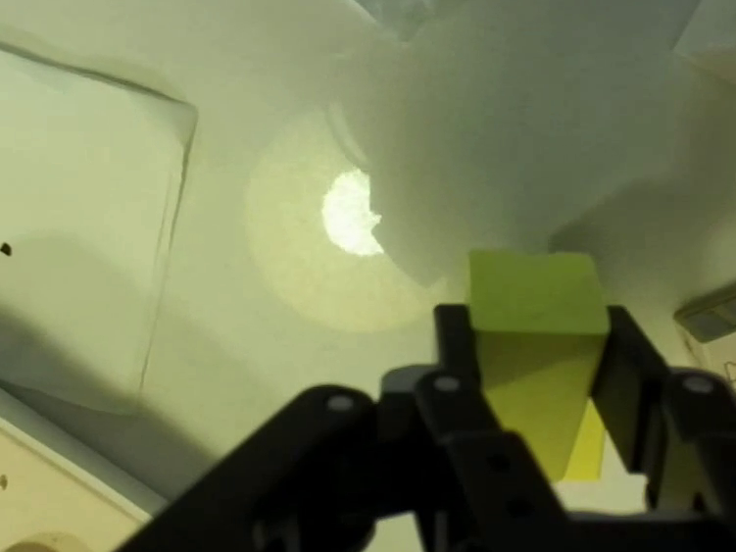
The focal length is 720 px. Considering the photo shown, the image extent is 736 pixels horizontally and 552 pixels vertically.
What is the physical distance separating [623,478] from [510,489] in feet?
0.699

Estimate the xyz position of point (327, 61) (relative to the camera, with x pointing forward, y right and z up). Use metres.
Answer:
(0.245, -0.013, 0.073)

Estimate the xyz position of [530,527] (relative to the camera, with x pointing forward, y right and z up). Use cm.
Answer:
(8.4, 1.9, -3.0)

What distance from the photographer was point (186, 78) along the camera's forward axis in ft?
0.823

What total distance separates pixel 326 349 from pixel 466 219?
7.3 cm

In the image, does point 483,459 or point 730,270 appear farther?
point 730,270

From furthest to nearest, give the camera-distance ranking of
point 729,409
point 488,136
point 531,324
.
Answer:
1. point 488,136
2. point 531,324
3. point 729,409

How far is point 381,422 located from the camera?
125 mm

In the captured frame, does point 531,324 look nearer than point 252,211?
Yes

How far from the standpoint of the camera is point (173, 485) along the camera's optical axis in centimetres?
29.6

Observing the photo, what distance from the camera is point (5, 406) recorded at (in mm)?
265

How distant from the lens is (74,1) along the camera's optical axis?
0.808 ft

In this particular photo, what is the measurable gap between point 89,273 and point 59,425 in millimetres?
66

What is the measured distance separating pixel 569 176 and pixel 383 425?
155 mm

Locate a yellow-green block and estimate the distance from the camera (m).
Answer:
[538, 292], 0.177 m

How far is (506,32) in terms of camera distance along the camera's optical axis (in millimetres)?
238

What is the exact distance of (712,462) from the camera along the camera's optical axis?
96mm

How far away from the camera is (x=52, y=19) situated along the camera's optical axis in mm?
249
